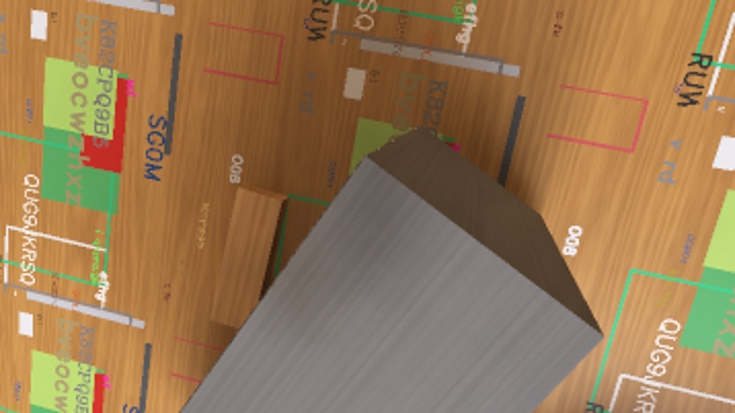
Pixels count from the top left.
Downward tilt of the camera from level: 75 deg
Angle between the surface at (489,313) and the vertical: 90 deg
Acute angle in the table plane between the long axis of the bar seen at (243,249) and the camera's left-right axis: 75 deg
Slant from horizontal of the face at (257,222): 0 deg
